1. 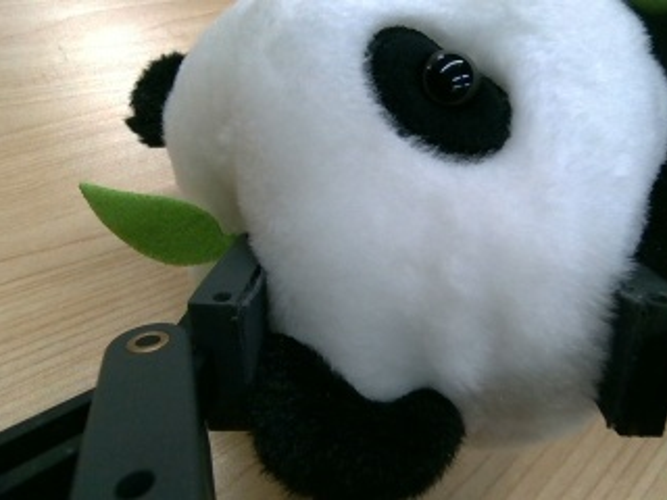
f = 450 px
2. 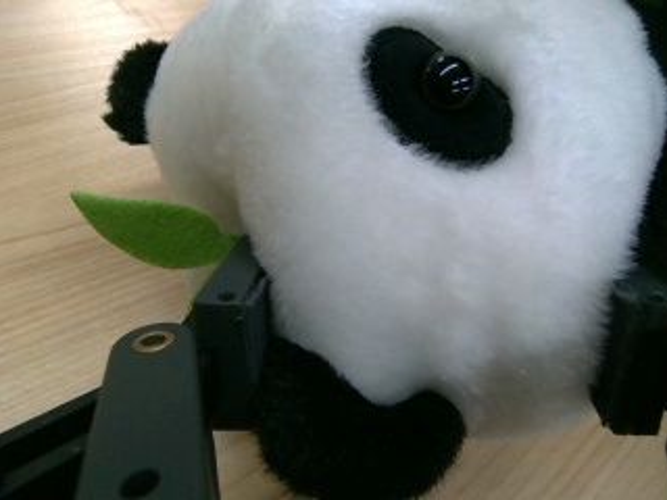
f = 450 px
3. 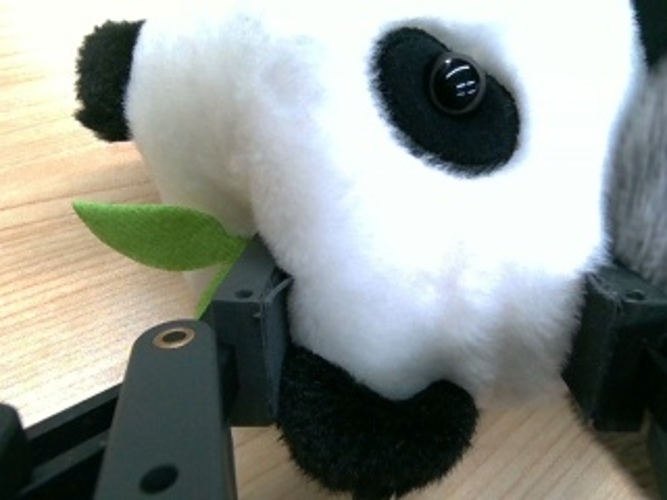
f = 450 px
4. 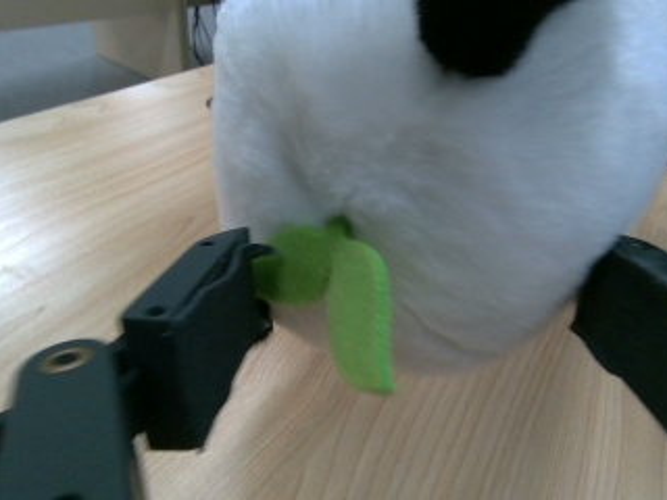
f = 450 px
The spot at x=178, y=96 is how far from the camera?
~17.1 inches
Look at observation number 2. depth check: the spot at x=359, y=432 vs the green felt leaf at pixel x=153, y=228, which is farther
The green felt leaf at pixel x=153, y=228
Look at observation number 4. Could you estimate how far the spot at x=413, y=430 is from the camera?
~8.1 inches
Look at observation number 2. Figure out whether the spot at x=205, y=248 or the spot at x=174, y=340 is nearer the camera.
The spot at x=174, y=340
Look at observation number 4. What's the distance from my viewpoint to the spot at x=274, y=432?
~7.8 inches
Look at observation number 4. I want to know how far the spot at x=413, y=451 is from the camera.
~7.8 inches
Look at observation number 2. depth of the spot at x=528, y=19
~2.9 inches
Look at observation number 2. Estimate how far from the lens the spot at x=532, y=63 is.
~2.9 inches
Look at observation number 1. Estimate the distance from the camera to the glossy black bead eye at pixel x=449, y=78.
~3.5 inches
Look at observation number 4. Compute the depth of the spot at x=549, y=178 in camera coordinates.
~2.8 inches
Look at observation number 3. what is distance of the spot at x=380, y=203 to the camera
~3.6 inches
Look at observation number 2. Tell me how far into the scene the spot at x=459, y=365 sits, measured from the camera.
~3.0 inches
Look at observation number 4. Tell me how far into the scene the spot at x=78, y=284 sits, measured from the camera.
~9.8 inches
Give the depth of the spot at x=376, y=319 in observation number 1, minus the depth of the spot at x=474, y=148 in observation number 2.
0.9 inches
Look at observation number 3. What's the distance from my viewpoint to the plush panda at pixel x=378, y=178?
~3.6 inches
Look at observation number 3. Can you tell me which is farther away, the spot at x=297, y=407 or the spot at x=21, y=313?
The spot at x=21, y=313
